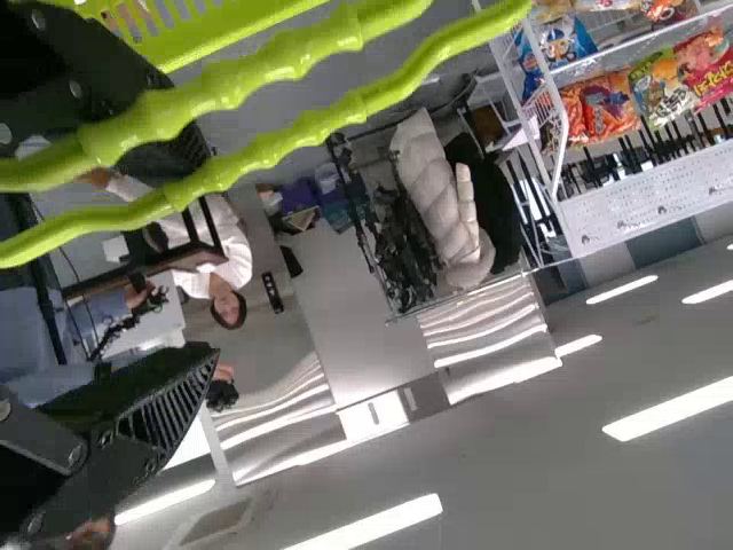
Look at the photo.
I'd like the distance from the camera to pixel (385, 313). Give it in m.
4.957 meters.
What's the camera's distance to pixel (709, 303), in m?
5.002 meters.
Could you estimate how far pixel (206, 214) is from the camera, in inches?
81.5 inches.
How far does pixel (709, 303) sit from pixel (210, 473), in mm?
5949 millimeters.
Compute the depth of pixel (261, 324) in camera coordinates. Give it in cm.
382.8 centimeters.
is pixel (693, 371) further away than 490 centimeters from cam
No.
